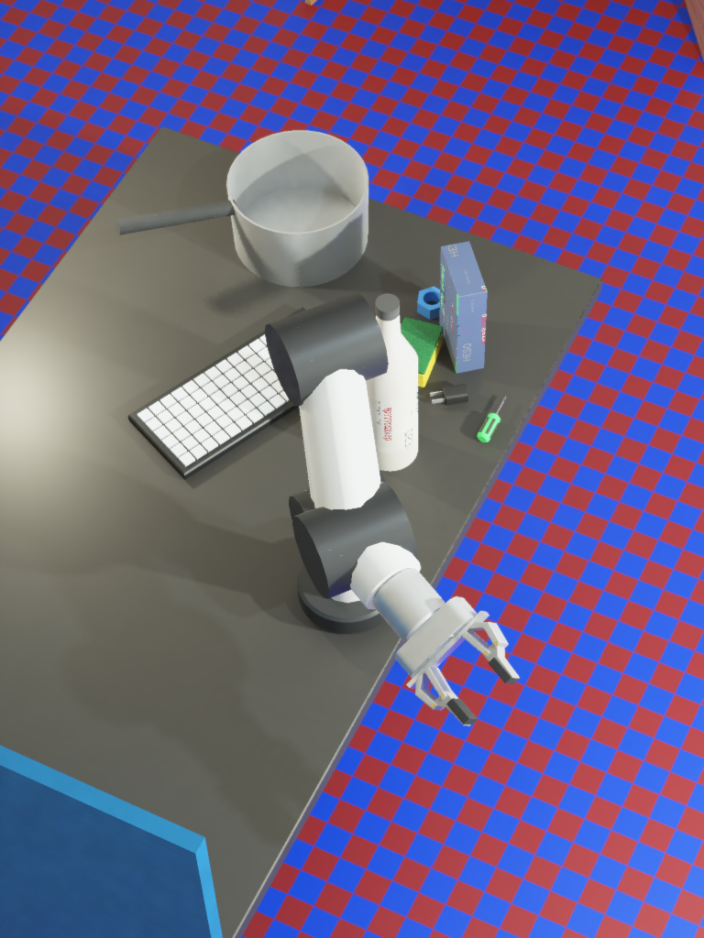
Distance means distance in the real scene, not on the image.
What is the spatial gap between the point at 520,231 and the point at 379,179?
28.8 centimetres

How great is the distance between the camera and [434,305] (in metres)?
3.006

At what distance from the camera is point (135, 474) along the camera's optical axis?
2.872m

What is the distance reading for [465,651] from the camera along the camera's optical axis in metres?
3.396

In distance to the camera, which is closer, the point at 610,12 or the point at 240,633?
the point at 240,633

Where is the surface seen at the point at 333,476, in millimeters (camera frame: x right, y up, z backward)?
(-21, -9, -2353)

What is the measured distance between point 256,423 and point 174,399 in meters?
0.119

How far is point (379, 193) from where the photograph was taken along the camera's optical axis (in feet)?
13.056

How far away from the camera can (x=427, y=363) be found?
2.928 m

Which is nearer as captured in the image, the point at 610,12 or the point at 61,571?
the point at 61,571

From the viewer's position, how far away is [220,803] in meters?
2.581

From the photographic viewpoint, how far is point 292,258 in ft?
9.870

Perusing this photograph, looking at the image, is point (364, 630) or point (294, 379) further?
point (364, 630)

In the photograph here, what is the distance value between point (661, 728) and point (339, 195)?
95.4 centimetres

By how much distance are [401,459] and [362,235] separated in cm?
38.4

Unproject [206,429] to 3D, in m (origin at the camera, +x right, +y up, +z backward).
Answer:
(-0.196, 0.054, -2.892)

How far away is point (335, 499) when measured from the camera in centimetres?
235.1
